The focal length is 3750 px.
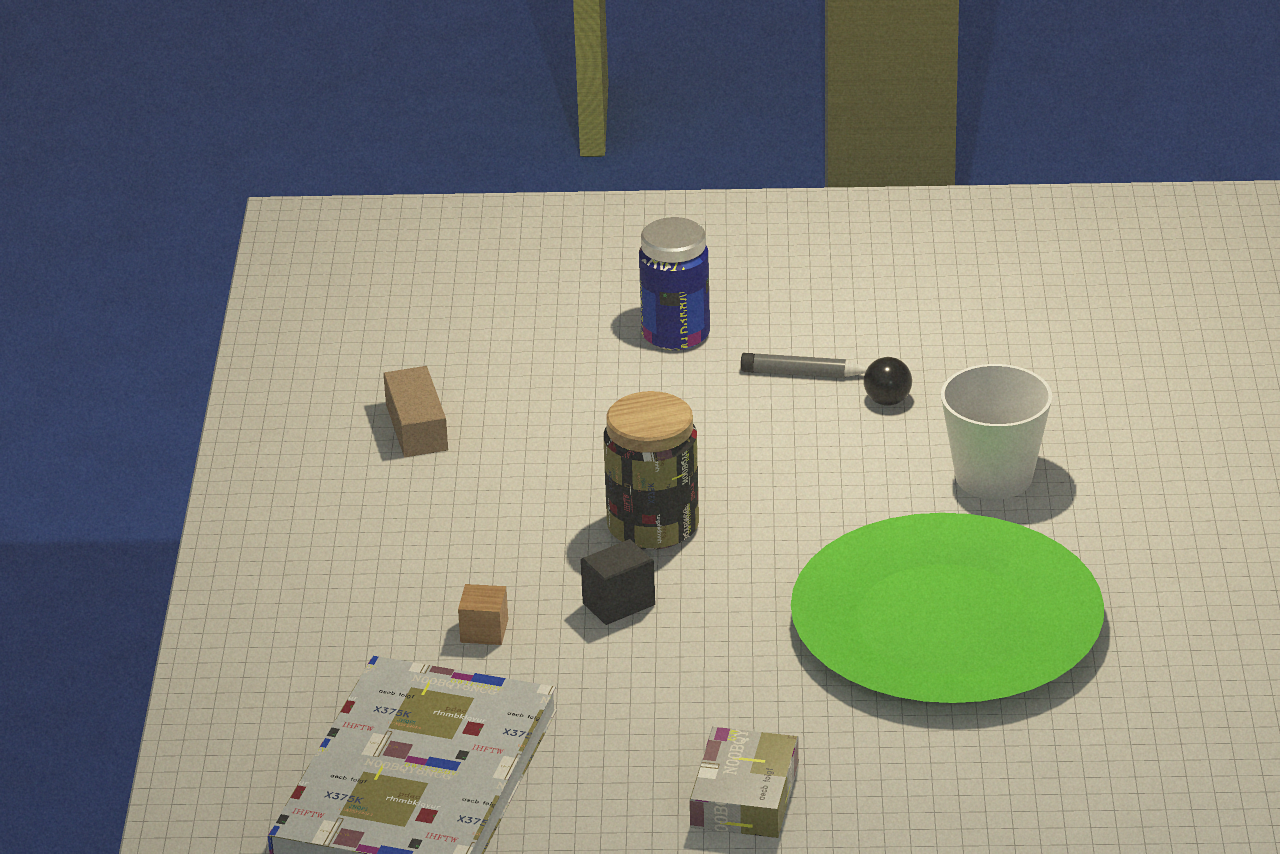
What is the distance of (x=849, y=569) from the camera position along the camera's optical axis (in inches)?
118.69

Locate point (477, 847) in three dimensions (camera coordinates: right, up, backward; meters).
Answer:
(-0.119, -0.308, -2.747)

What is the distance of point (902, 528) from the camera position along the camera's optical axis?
3.052 m

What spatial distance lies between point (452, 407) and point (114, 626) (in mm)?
901

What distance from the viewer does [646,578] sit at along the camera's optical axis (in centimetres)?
298.0

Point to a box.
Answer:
[415, 411]

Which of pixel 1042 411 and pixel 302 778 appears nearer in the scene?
pixel 302 778

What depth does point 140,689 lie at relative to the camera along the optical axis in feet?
12.875

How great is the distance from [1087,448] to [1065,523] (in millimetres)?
110

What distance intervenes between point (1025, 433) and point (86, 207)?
1.973 m

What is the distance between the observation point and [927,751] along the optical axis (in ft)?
9.323

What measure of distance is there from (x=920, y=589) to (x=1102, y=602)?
147 millimetres

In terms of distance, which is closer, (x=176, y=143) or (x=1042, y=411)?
(x=1042, y=411)

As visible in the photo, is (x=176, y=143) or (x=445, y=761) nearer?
(x=445, y=761)

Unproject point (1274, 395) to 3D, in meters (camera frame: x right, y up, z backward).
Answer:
(0.545, 0.027, -3.220)

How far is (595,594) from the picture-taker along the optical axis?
297.7cm

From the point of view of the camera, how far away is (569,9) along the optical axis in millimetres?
5126

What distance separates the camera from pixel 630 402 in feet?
9.973

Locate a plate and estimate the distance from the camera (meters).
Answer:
(947, 607), 2.981 meters
